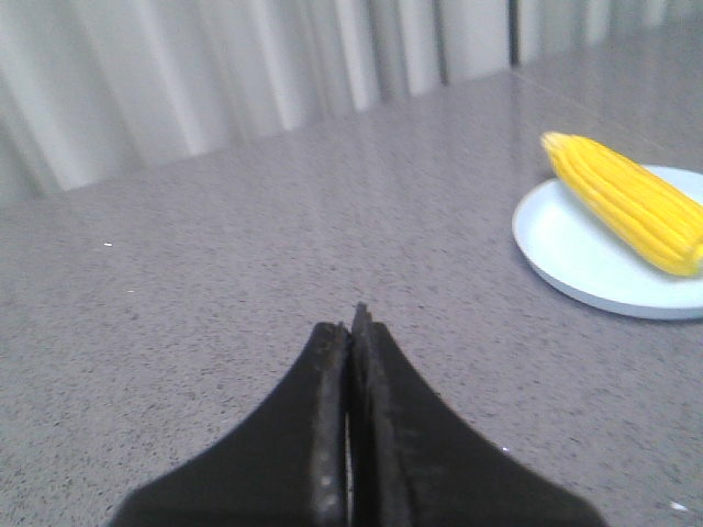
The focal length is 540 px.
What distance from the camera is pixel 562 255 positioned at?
1.399 feet

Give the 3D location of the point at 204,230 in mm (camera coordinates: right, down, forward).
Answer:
(-156, -10, 568)

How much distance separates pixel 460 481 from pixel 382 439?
0.02 meters

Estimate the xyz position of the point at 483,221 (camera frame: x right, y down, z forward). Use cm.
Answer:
(12.0, -1.6, 49.1)

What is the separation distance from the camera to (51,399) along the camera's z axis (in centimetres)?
40.1

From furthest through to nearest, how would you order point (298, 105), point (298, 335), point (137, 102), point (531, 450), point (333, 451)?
point (298, 105) > point (137, 102) > point (298, 335) > point (531, 450) > point (333, 451)

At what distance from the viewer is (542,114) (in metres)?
0.65

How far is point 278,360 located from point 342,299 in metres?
0.07

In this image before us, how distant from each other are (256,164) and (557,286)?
42.1 cm

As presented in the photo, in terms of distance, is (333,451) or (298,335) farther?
(298,335)

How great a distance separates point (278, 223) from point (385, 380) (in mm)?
468

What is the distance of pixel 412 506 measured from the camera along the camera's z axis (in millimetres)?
58

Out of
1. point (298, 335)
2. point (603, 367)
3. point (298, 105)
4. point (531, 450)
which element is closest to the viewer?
point (531, 450)

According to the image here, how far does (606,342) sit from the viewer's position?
0.35 metres

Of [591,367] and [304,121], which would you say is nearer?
[591,367]

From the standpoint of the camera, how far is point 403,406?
8.3 centimetres

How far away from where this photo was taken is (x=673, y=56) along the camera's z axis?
2.367ft

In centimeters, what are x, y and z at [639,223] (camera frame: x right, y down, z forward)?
(20.6, -1.1, 38.9)

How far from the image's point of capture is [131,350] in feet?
1.41

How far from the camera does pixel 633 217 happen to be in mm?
394

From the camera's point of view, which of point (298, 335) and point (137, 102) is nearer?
point (298, 335)

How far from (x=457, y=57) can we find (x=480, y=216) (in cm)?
38.4

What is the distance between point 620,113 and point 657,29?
31.1 cm
